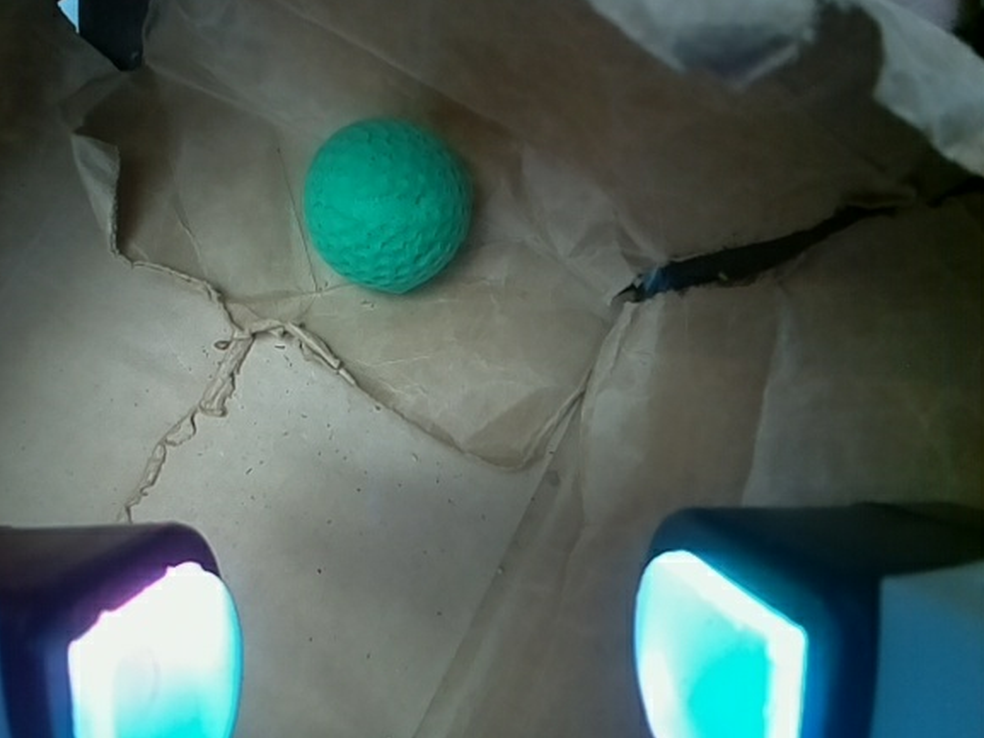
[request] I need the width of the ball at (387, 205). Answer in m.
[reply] Close to 0.039 meters.
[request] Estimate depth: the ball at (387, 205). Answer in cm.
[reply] 12.1 centimeters, roughly.
